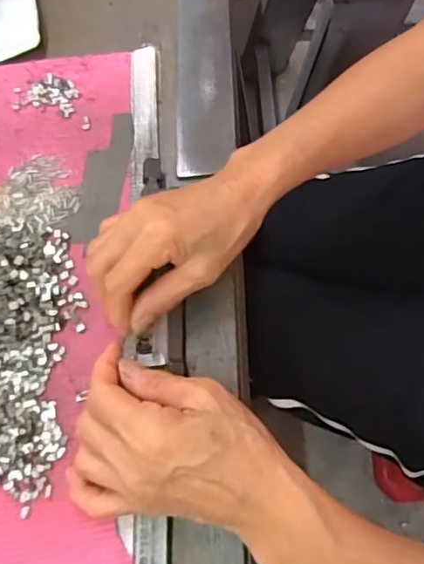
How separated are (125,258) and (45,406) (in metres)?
0.120

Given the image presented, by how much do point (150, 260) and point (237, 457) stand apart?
0.122 metres

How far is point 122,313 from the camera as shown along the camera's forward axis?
14.77 inches

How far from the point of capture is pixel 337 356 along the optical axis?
589 mm

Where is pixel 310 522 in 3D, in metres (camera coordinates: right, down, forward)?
(0.056, 0.124, 0.324)

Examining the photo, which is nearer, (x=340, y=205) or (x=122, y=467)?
(x=122, y=467)

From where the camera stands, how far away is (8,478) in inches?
15.77

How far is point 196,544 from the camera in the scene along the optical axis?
1.280 ft

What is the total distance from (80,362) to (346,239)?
0.318 m

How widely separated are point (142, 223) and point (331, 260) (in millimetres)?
305

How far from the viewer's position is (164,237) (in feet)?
1.127

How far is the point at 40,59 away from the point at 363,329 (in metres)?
0.412

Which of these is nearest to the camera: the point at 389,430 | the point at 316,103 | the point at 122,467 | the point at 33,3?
the point at 122,467

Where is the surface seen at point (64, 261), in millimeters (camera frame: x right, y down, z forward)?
(-106, -20, 431)

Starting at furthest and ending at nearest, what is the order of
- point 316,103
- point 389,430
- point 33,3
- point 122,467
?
point 389,430
point 33,3
point 316,103
point 122,467

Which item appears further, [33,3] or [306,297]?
[306,297]

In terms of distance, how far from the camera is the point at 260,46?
1.061 m

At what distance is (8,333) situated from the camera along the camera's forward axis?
41.6 centimetres

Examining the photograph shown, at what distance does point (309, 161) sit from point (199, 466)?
20.1cm

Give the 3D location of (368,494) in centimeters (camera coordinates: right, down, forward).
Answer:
(27.5, 34.8, 100.3)

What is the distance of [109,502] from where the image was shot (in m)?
0.365

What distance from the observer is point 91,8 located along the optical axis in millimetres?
497
